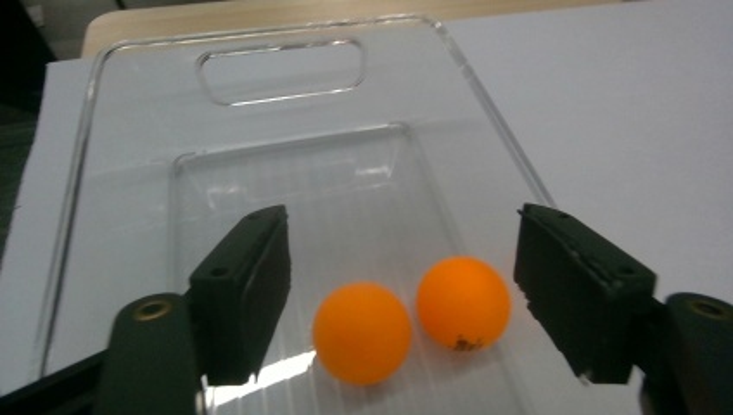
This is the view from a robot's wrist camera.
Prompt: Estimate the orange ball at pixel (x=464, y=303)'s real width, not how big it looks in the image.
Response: 1.5 in.

